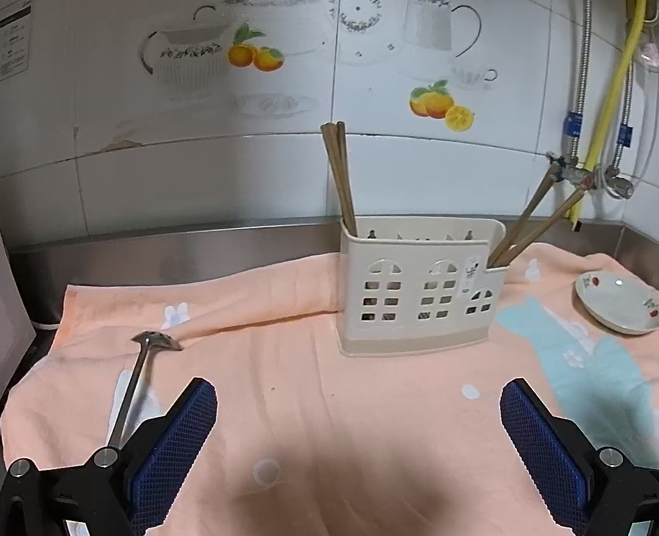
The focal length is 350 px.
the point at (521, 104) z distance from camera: 43.2 centimeters
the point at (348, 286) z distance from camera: 35.4 centimeters
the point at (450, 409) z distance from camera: 31.7 centimeters
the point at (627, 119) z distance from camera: 42.0 centimeters
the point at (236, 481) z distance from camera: 24.2 centimeters
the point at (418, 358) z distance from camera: 38.4 centimeters
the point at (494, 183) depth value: 48.5 centimeters
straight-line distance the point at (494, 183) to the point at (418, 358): 29.3 centimeters
